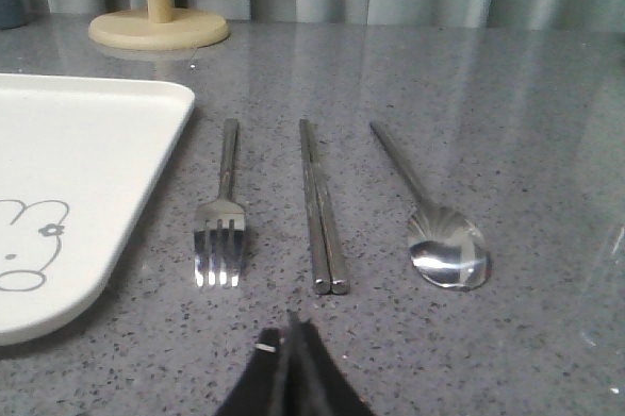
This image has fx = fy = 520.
how far is the spoon away from the gripper tips ~0.151 m.
Distance of the shiny silver utensil @ x=330, y=273 from the gripper fingertips? ~0.113 m.
I want to know the distance between the gripper fingertips and the tray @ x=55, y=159. ~0.249 m.
Is the silver fork @ x=218, y=219 less than 0.06 m away from the gripper tips or not? No.
